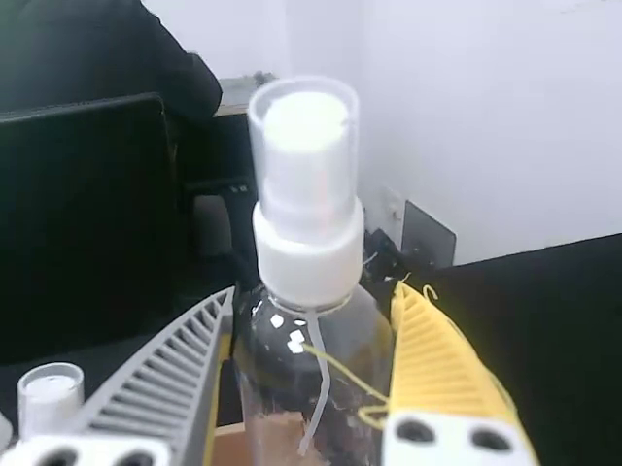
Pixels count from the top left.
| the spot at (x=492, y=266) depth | 49 centimetres. |
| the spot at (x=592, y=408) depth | 32 centimetres. |
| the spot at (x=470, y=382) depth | 9 centimetres. |
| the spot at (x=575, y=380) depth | 34 centimetres. |
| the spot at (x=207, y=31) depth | 151 centimetres. |
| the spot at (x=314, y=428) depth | 11 centimetres. |
